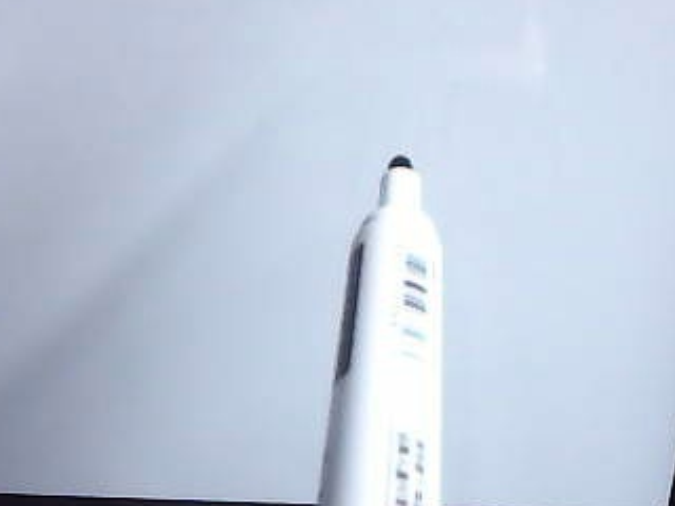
Q1. How far away does the whiteboard near [197, 89] sit from the point where this was shot?
A1. 413 millimetres.

Q2. Which is further into the scene, the point at [150, 483] or the point at [95, 144]?
A2. The point at [150, 483].

Q3. the depth at the point at [427, 464]?
A3. 115 millimetres.

Q4. Of the point at [302, 365] and the point at [317, 45], which is a longer way from the camera?
A4. The point at [302, 365].

Q5. Is the camera more than 60 millimetres away from the point at [363, 450]?
A5. Yes.

Q6. Give the depth of the point at [555, 327] relative to the camera.
A6. 451 millimetres.

